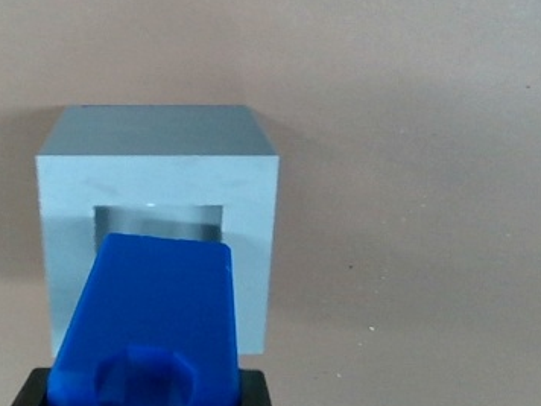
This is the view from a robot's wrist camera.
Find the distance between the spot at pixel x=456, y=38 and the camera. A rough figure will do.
The camera is 30 centimetres from the spot at pixel x=456, y=38.
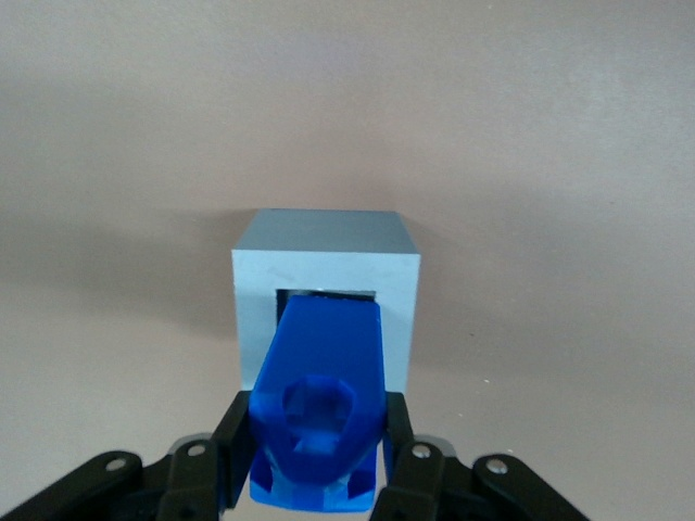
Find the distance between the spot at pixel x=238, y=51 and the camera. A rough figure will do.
The camera is 24 centimetres from the spot at pixel x=238, y=51.
